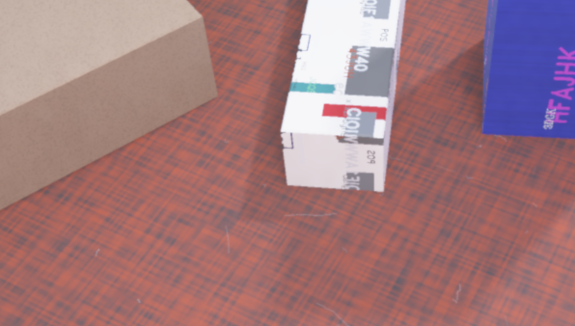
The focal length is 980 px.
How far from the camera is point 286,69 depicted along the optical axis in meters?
0.532

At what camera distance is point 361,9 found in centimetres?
49.8

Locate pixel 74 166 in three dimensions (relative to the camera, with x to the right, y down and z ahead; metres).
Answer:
(-0.106, 0.002, 0.493)

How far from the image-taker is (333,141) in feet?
1.471

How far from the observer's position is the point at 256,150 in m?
0.495

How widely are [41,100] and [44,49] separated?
3.0 cm

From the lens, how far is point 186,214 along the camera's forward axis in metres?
0.472

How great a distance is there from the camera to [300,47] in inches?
19.01

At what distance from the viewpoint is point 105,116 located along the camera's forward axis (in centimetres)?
48.4

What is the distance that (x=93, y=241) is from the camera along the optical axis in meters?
0.466

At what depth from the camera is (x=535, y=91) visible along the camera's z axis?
462 mm

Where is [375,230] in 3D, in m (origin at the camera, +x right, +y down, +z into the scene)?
(0.042, 0.032, 0.457)

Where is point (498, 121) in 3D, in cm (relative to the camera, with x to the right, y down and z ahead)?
(10.5, -2.1, 48.1)
